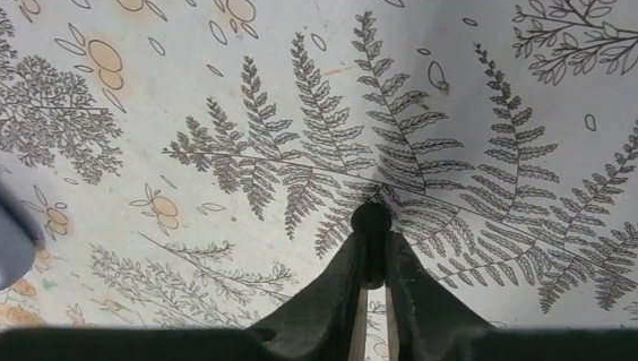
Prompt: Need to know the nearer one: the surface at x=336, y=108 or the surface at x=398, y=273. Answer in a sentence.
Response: The surface at x=336, y=108 and the surface at x=398, y=273 differ in depth, and the closer of them is the surface at x=398, y=273.

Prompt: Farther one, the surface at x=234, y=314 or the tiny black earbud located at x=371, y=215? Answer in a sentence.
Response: Of the surface at x=234, y=314 and the tiny black earbud located at x=371, y=215, the more distant from the viewpoint is the surface at x=234, y=314.

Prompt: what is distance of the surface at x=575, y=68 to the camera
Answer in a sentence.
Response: The surface at x=575, y=68 has a depth from the camera of 10.8 centimeters.

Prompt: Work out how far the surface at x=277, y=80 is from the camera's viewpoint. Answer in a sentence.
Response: From the lens, the surface at x=277, y=80 is about 14.0 centimeters away.

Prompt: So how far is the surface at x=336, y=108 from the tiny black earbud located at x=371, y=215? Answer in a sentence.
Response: As the crow flies, the surface at x=336, y=108 to the tiny black earbud located at x=371, y=215 is 3.6 centimeters.

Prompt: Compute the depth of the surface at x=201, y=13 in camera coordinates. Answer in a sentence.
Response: The camera sees the surface at x=201, y=13 at a depth of 13.5 centimeters.

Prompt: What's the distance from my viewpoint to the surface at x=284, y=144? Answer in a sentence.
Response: From the viewpoint of this photo, the surface at x=284, y=144 is 15.4 centimeters away.

